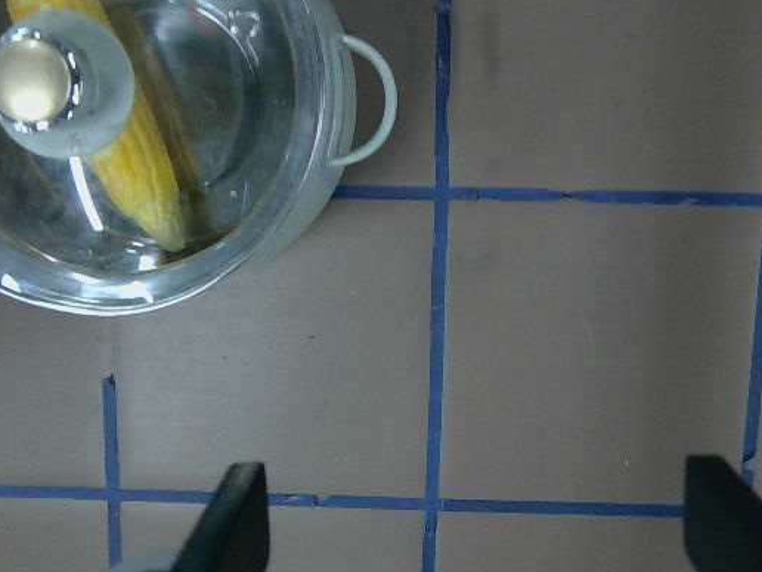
Gripper-to-lid at (84, 48) alignment offset, please. Give it in millimeters. -> left 165, up 121
